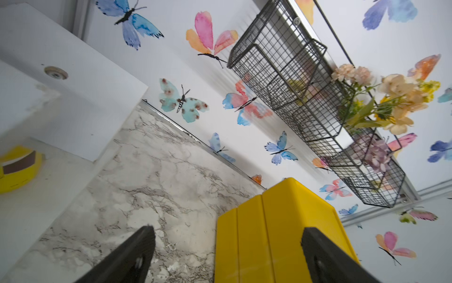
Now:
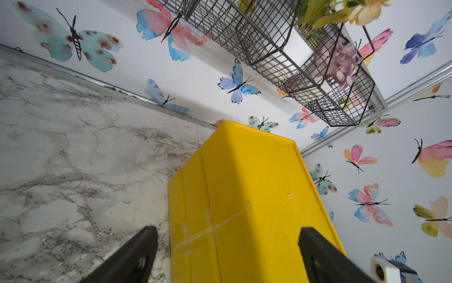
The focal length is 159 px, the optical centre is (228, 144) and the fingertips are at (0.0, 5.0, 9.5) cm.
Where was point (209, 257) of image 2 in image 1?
out of view
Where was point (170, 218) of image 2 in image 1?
[215, 251]
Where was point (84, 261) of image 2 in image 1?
[155, 265]
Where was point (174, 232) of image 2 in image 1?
[218, 266]
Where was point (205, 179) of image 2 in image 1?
[264, 219]
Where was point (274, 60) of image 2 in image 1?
[326, 142]
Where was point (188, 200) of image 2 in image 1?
[242, 236]
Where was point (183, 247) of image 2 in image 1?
[232, 279]
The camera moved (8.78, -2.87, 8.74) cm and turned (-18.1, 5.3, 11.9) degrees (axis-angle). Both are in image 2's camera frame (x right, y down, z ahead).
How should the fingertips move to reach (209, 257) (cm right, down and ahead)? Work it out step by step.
In image 1: out of view, so can't triangulate
Depth ≈ 20.7 cm
Right of the camera ≈ -2.5 cm
Down from the camera ≈ 13.8 cm
From the fingertips = (right, down, depth) - fingertips = (-2.5, 13.8, 20.7) - (0.0, 5.0, 9.5) = (-2.5, 8.8, 11.2) cm
If I closed now, would that point be between the fingertips? no
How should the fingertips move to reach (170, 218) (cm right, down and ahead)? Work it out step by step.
In image 1: (215, 251)
Lens distortion: small
Without the rotation = (215, 251) rotated by (18.1, -5.3, -11.9) degrees = (218, 191)
Parallax in x = 218 - 170 = 48 px
Pixels from centre = 218 - 228 = -10 px
Depth = (focal length · move right - pixels from centre · move ahead) / parallax = (159 · 8.78 - (-10) · 8.74) / 48 = (1396.02 - (-87.4)) / 48 = 1483.42 / 48 = 30.9 cm
Right of the camera ≈ -11.4 cm
Down from the camera ≈ 13.5 cm
From the fingertips = (right, down, depth) - fingertips = (-11.4, 13.5, 30.9) - (0.0, 5.0, 9.5) = (-11.4, 8.5, 21.4) cm
If I closed now, would that point be between the fingertips? no
